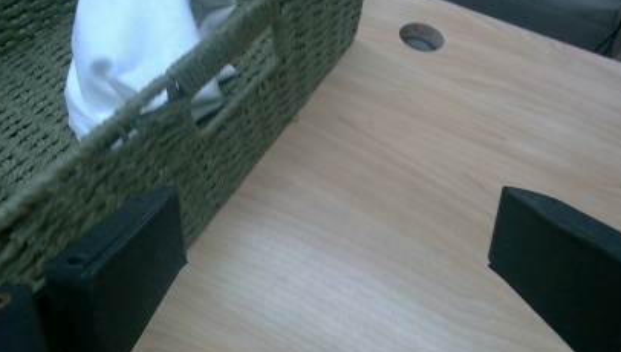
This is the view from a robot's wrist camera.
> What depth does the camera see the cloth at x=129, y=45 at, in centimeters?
Approximately 22.9 centimeters.
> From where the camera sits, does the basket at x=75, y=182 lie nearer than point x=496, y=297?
yes
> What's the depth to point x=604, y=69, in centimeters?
About 36.1 centimeters.
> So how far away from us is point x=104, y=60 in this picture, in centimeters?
It's roughly 22.3 centimeters from the lens.
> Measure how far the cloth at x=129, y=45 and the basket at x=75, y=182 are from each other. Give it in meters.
I get 0.144 meters.
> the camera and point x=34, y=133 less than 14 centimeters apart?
no
